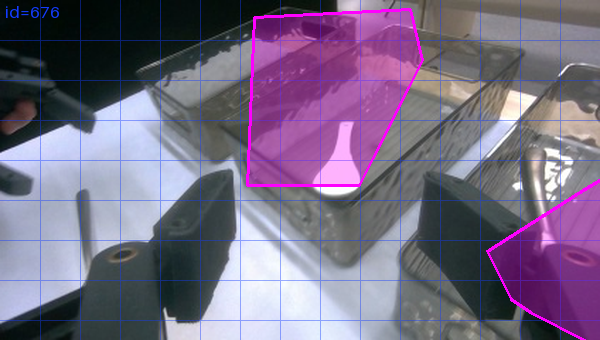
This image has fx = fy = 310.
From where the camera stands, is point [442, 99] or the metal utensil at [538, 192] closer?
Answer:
The metal utensil at [538, 192].
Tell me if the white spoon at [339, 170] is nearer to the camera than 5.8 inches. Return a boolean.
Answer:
False
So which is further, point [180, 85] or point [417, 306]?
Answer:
Point [180, 85].
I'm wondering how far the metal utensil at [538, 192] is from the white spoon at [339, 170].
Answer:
6.7 inches.
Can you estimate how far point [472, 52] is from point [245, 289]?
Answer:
12.8 inches.
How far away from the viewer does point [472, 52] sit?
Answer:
12.8 inches.
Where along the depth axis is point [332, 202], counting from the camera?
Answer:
7.6 inches.
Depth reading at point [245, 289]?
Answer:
9.5 inches.
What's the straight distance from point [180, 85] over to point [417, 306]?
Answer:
15.8 inches.
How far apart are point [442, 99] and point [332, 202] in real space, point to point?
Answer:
10.3 inches.
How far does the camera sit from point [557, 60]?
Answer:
64.1 inches.
